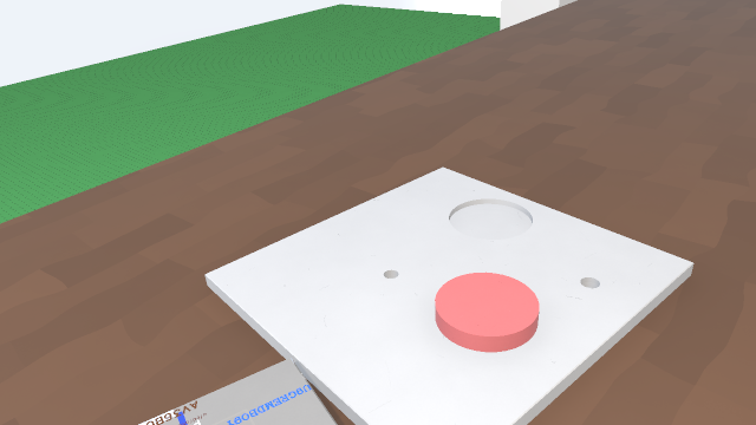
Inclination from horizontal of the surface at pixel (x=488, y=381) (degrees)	0°
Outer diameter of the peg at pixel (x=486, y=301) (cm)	5 centimeters
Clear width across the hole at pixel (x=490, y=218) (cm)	5 centimeters
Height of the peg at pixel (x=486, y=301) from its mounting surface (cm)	1 centimeter
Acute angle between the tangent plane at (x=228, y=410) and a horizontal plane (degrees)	0°
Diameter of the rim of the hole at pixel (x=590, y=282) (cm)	1 centimeter
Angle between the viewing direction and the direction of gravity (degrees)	61°
